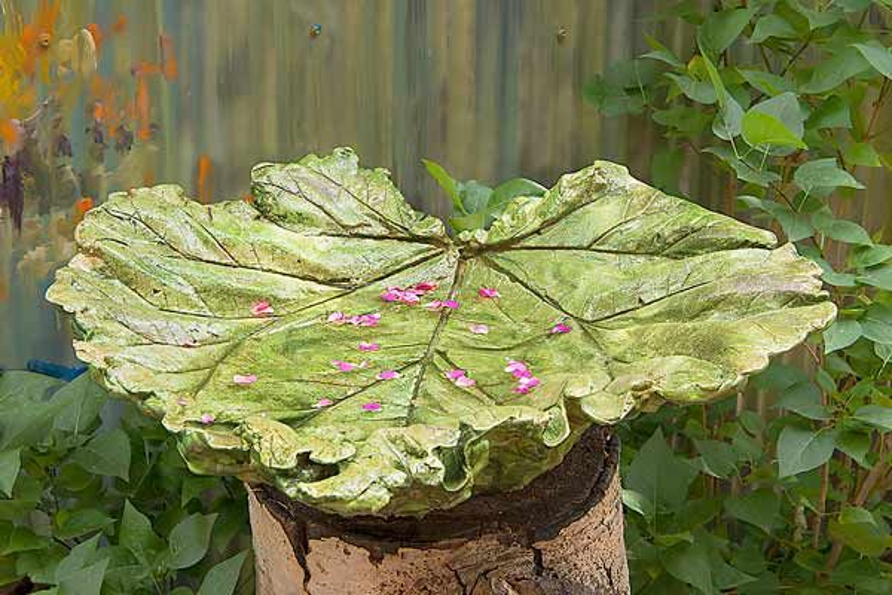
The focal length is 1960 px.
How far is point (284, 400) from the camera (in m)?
1.49
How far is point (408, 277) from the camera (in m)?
1.71
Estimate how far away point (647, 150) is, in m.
2.35
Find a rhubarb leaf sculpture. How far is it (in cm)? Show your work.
Location: (417, 327)
Edge pixels: (78, 333), (833, 316)
Size in pixels = sqrt((833 - 78)**2 + (333 - 316)**2) = 755 px
Real size ~ 61.0 cm
Depth = focal length * real size / size in pixels = 1960 * 61.0 / 755 = 158.4 cm
